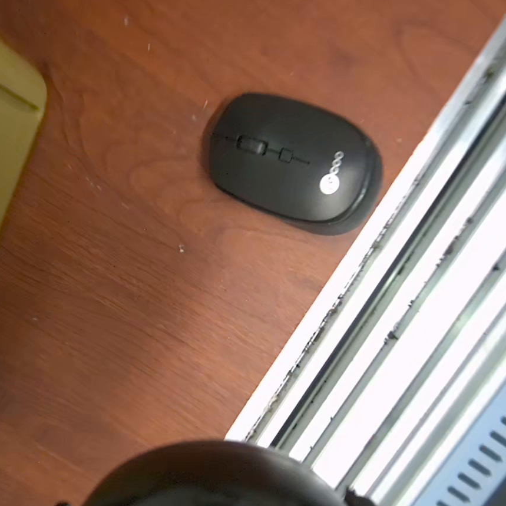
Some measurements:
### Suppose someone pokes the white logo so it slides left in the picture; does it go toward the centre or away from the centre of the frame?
toward the centre

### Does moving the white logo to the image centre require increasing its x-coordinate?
no

